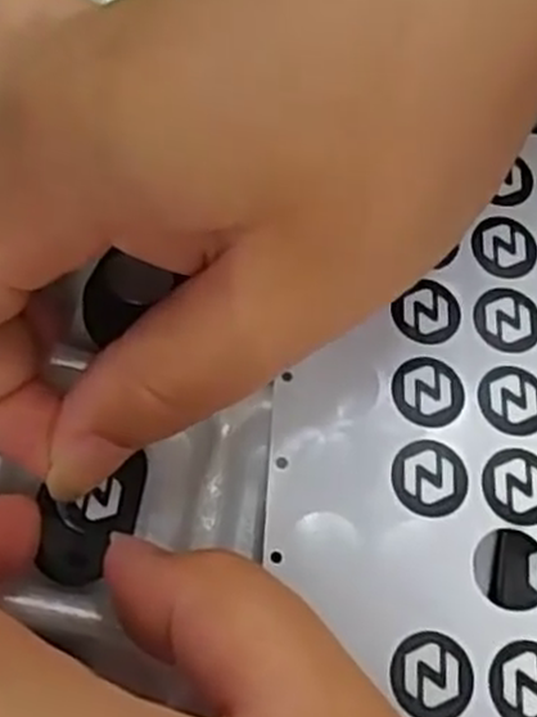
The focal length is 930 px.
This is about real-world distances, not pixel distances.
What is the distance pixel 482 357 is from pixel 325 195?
0.068 metres

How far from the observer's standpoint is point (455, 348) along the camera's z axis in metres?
0.186

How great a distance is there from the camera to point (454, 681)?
164 mm

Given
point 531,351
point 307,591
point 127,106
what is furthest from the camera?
point 531,351

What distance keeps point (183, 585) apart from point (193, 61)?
0.254ft

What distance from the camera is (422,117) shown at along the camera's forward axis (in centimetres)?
12.9

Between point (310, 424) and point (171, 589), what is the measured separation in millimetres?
45

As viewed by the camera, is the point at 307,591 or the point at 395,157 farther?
the point at 307,591

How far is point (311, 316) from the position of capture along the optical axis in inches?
5.69

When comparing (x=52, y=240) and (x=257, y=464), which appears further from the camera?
(x=257, y=464)

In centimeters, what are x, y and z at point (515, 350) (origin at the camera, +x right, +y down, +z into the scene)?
(4.9, -0.2, 18.7)

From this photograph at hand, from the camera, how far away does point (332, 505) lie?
0.172 metres

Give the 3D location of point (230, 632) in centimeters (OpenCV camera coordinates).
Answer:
(-0.5, 3.8, 13.6)

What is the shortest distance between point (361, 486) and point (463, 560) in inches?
0.85

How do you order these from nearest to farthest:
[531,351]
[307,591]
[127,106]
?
[127,106]
[307,591]
[531,351]

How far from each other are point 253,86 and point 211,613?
0.248ft

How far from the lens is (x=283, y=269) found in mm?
138

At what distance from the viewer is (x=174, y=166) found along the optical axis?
12.7cm

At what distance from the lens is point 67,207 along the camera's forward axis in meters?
0.130

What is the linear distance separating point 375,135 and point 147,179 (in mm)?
33

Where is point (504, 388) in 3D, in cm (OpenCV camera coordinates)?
(4.5, 0.6, 18.3)

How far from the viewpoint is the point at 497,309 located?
0.190m

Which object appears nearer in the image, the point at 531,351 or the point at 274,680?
the point at 274,680
